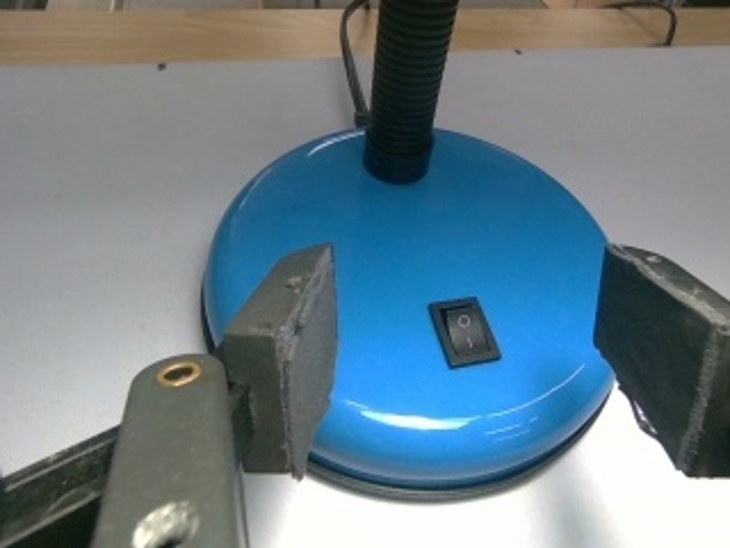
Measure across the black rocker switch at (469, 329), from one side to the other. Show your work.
Real size ≈ 1.4 cm
Edges: (441, 339), (487, 324)
Size in pixels = √((487 - 441)² + (339 - 324)²) = 48 px
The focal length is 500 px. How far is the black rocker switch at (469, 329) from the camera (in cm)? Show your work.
Depth = focal length · real size / size in pixels = 500 · 1.4 / 48 = 14.6 cm
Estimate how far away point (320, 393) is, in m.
0.089
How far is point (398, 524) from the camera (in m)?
0.129
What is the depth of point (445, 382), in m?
0.131
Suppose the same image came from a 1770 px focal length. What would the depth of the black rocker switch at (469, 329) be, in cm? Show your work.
Depth = focal length · real size / size in pixels = 1770 · 1.4 / 48 = 51.6 cm
